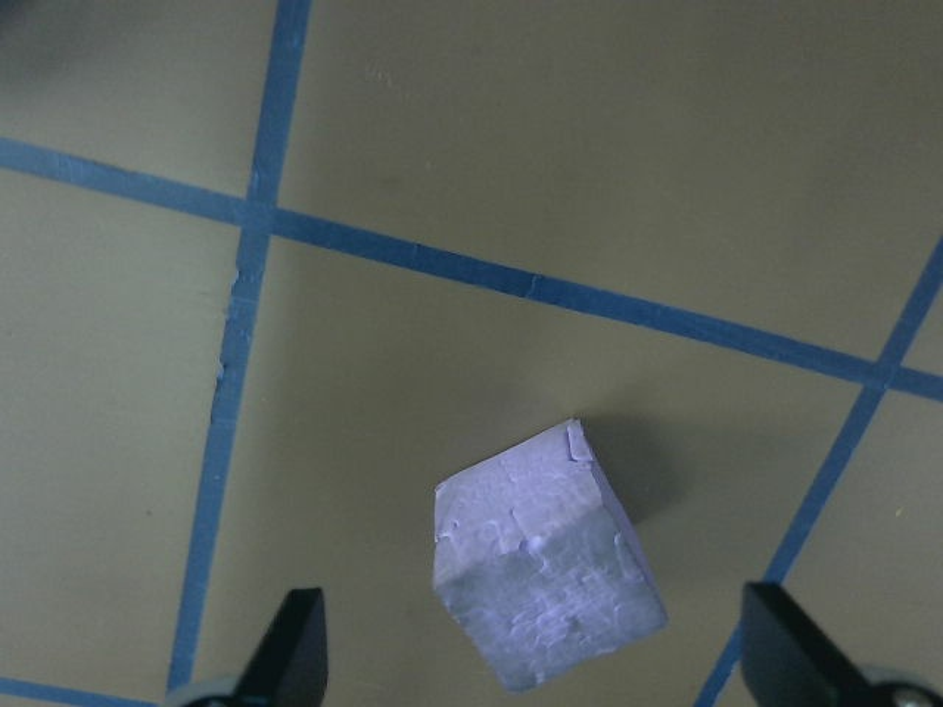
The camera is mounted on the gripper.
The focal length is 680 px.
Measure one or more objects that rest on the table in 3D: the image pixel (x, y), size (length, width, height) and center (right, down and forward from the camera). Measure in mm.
1. white cube: [538, 558], [63, 57, 59], [26, 68, 248] mm

